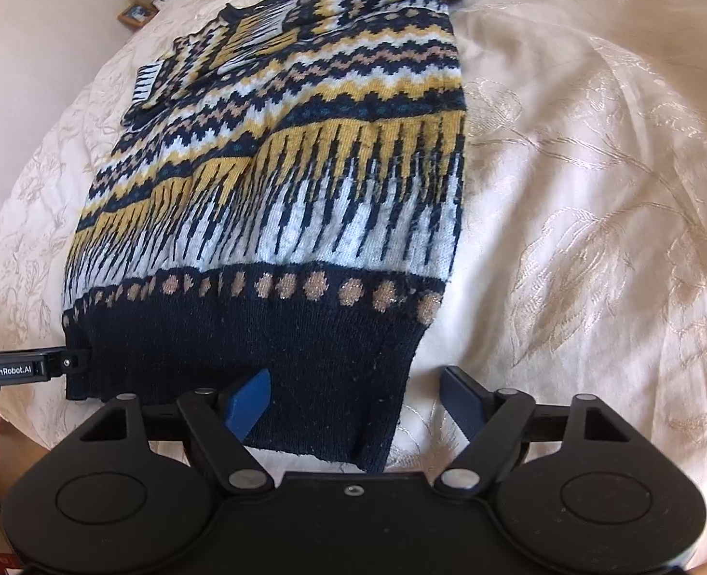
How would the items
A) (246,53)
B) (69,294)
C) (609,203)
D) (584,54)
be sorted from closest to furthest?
(609,203), (584,54), (69,294), (246,53)

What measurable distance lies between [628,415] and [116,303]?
28.5 centimetres

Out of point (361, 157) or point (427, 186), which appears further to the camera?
point (361, 157)

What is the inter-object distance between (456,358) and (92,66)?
2.090 m

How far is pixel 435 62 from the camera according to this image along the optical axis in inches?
7.32

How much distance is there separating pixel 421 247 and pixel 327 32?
249 millimetres

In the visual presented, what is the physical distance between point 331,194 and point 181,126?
0.657 feet

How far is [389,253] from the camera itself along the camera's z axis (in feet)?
0.493

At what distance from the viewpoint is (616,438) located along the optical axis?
0.208ft

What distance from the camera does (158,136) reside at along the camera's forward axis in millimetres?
293

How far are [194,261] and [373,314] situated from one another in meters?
0.114

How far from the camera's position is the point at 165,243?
0.709 ft

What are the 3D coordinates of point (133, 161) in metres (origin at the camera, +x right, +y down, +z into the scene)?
(-0.224, -0.129, 0.302)

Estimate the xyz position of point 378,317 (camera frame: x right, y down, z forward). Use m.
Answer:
(0.010, 0.012, 0.143)

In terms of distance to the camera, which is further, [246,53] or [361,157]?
[246,53]

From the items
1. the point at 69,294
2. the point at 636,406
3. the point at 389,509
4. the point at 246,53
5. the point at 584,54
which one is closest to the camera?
the point at 389,509

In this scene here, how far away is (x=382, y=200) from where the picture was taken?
0.161m

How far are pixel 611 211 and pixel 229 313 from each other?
7.21 inches

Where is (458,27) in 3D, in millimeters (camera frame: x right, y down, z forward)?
(80, -199, 214)

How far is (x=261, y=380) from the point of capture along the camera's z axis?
0.126 m

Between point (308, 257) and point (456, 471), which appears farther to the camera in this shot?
point (308, 257)

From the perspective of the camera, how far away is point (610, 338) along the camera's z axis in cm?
10.8

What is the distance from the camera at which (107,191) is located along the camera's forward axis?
0.989 feet
